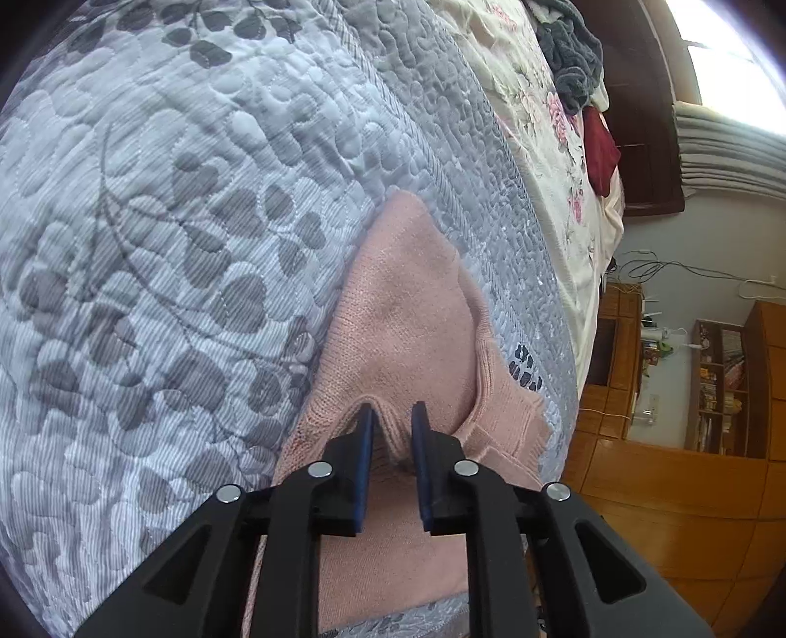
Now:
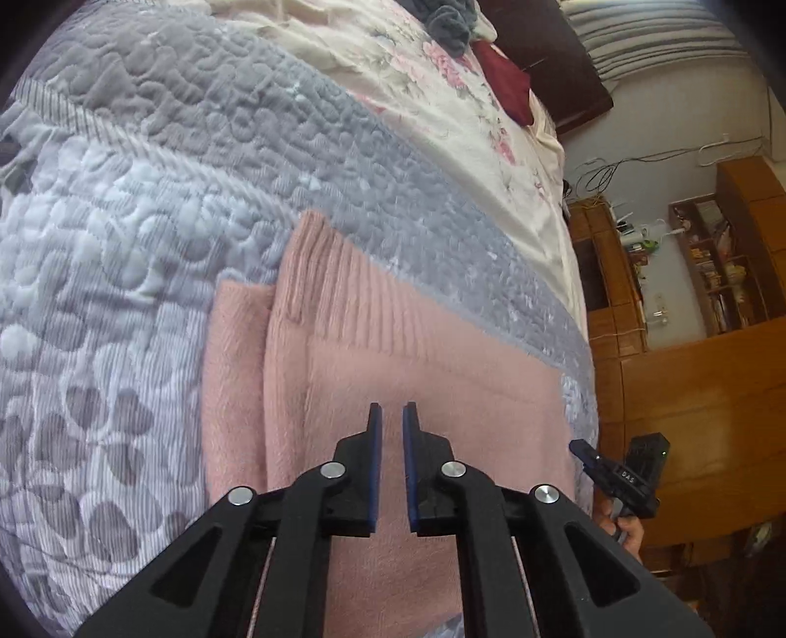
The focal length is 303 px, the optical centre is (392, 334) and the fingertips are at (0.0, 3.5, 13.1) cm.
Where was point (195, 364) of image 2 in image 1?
[359, 230]
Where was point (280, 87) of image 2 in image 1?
[459, 88]
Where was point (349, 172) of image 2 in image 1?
[476, 170]
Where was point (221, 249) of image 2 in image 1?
[401, 171]
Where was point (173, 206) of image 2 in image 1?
[388, 126]
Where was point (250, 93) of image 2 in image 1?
[442, 82]
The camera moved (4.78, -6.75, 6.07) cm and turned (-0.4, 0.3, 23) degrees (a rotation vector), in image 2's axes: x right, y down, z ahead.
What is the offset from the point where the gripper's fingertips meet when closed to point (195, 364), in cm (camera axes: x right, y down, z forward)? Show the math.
In image 1: (359, 230)
Lens distortion: too large to triangulate
Estimated depth ≈ 11.8 cm
Right of the camera ≈ -9.1 cm
Down from the camera ≈ 1.4 cm
From the fingertips = (right, down, depth) - fingertips = (-9.1, 1.4, 11.8) - (0.0, 3.5, 13.1) = (-9.1, -2.1, -1.3) cm
Between the fingers? no
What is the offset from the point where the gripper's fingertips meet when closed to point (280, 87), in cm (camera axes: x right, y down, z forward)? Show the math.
In image 1: (459, 88)
Lens distortion: too large to triangulate
Estimated depth ≈ 16.2 cm
Right of the camera ≈ -8.6 cm
Down from the camera ≈ -19.0 cm
From the fingertips = (right, down, depth) - fingertips = (-8.6, -19.0, 16.2) - (0.0, 3.5, 13.1) = (-8.6, -22.5, 3.1) cm
Between the fingers? no
